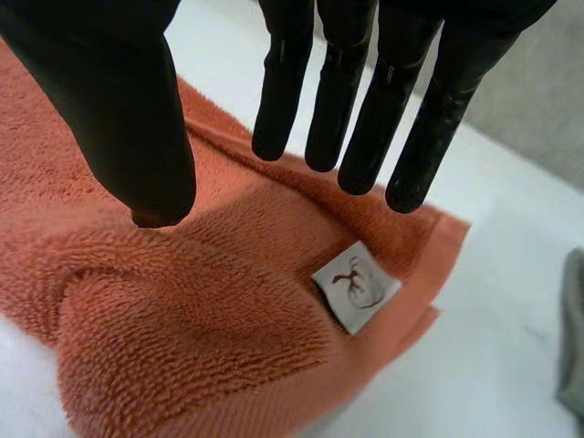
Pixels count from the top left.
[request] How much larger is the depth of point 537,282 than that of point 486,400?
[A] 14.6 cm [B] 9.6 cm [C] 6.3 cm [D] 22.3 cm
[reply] [B] 9.6 cm
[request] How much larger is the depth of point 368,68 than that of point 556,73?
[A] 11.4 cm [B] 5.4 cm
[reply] [A] 11.4 cm
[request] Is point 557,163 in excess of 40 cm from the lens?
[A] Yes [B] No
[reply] [A] Yes
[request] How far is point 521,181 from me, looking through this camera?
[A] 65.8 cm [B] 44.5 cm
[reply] [B] 44.5 cm
